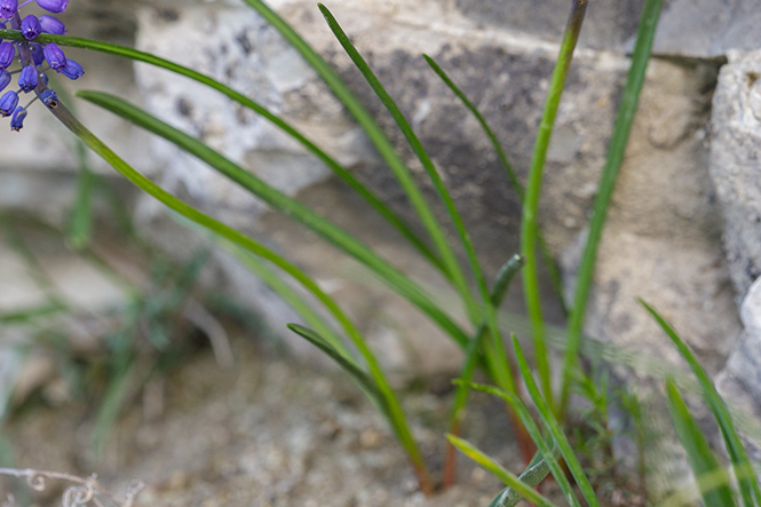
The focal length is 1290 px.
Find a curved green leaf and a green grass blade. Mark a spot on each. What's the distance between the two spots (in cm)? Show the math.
Curved green leaf: pixel (285, 206), depth: about 32.9 cm
Green grass blade: pixel (617, 149), depth: about 32.4 cm
Offset across the image: about 8.5 cm
Depth offset = 32.9 - 32.4 = 0.5 cm
Distance = sqrt(offset across the image^2 + depth offset^2) = sqrt(8.5^2 + 0.5^2) = 8.5 cm
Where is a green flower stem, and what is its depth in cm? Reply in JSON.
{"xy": [538, 177], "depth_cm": 31.9}
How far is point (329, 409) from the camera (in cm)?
41.9
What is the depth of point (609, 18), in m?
0.333
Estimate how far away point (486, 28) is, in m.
0.336
